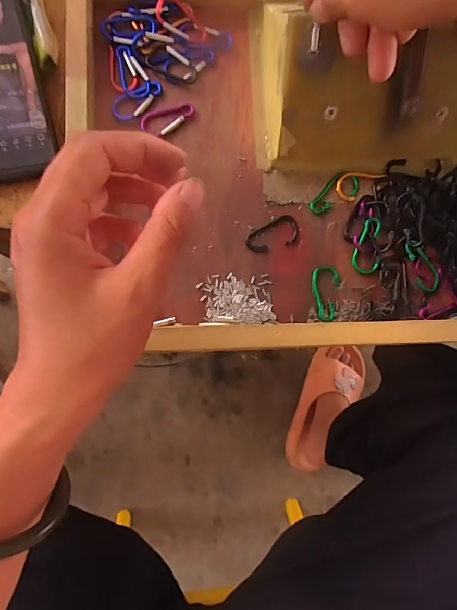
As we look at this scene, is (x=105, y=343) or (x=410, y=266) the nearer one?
(x=105, y=343)

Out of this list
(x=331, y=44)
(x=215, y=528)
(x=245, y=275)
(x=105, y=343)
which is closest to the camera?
(x=105, y=343)

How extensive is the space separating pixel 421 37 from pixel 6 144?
300 millimetres

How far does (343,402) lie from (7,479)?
2.120 ft

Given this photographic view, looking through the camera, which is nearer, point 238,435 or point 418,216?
point 418,216

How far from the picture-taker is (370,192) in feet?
1.08

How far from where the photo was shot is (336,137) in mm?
303

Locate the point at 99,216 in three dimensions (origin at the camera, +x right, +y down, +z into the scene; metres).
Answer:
(-0.073, -0.050, 0.230)

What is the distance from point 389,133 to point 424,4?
138 mm

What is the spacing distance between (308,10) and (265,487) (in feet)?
2.52

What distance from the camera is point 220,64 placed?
1.109 feet

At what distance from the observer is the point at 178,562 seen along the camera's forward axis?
770 mm

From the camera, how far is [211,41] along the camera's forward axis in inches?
13.21

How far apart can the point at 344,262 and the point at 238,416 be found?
0.55 metres

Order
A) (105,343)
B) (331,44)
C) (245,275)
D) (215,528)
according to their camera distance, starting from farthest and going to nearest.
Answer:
(215,528)
(245,275)
(331,44)
(105,343)

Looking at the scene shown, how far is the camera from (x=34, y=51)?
1.025 ft

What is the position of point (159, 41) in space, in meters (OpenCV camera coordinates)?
(-0.056, -0.212, 0.328)

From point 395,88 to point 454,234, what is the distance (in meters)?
0.12

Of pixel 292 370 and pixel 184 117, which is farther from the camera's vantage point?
pixel 292 370

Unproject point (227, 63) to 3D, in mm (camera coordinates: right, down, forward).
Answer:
(-1, -201, 339)

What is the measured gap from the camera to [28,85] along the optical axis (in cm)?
31.0

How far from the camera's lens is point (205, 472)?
0.79 metres

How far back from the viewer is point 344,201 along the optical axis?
1.080 feet
